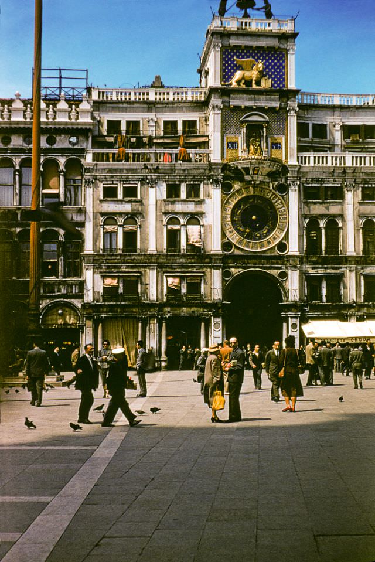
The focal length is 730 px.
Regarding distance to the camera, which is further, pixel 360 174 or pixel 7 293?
pixel 360 174

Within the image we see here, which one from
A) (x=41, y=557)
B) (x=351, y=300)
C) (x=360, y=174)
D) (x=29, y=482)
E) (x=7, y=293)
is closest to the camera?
(x=7, y=293)

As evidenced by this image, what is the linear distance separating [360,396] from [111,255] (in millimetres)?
11290

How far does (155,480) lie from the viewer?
8.62 meters

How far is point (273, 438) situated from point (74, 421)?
440cm

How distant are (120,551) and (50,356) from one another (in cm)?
1577

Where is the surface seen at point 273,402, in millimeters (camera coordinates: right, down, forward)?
(2175, 3067, 18438)

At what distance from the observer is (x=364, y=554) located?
4.75 metres

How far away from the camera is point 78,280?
2045cm

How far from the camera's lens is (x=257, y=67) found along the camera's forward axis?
18.2 m

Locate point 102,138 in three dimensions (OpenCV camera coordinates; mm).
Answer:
(-4421, -7465, 38250)

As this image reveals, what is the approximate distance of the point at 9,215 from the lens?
4.45 m

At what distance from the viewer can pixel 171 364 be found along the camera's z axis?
76.7 feet

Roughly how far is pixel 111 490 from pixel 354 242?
6821 mm

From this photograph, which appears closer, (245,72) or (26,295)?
(26,295)

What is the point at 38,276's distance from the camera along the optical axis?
6504mm

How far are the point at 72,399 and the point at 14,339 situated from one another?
535 inches

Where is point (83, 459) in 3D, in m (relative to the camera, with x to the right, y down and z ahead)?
(-1.44, 2.46, 10.12)

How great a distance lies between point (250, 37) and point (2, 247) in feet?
32.3

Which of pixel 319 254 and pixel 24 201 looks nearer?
pixel 24 201

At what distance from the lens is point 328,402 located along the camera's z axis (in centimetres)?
1831

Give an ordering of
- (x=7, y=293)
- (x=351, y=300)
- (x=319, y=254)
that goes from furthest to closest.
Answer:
(x=319, y=254) > (x=351, y=300) > (x=7, y=293)

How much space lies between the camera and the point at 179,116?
40625 mm
